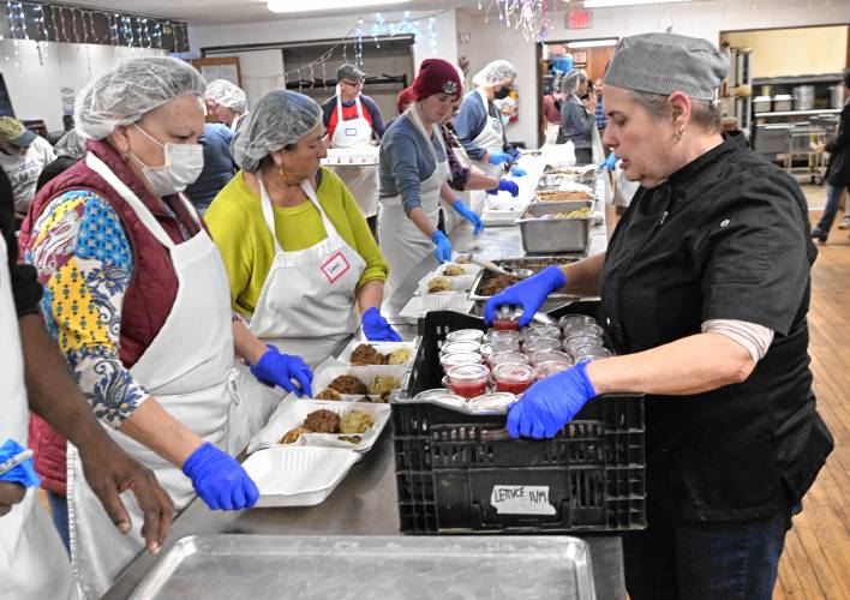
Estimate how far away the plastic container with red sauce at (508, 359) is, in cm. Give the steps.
Edge pixels: (488, 362), (528, 357)
Physical size ≈ 8.1 cm
Apparent size = sqrt((528 - 488)^2 + (362 - 357)^2) = 40 px
Focal length ≈ 770 px
Depth = focal length * physical size / apparent size = 770 * 8.1 / 40 = 155.9 cm
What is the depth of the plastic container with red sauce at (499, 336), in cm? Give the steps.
Edge pixels: (485, 336), (519, 338)
Physical size ≈ 7.7 cm
Apparent size = sqrt((519 - 485)^2 + (338 - 336)^2) = 34 px
Depth = focal length * physical size / apparent size = 770 * 7.7 / 34 = 174.4 cm
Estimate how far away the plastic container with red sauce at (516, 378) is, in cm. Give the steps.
Edge pixels: (492, 378), (535, 378)
Physical size ≈ 8.3 cm
Apparent size = 535 - 492 = 43 px
Depth = focal length * physical size / apparent size = 770 * 8.3 / 43 = 148.6 cm
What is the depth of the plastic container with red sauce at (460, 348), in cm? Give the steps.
Edge pixels: (440, 348), (480, 345)
Physical size ≈ 8.5 cm
Apparent size = sqrt((480 - 440)^2 + (348 - 345)^2) = 40 px
Depth = focal length * physical size / apparent size = 770 * 8.5 / 40 = 163.6 cm
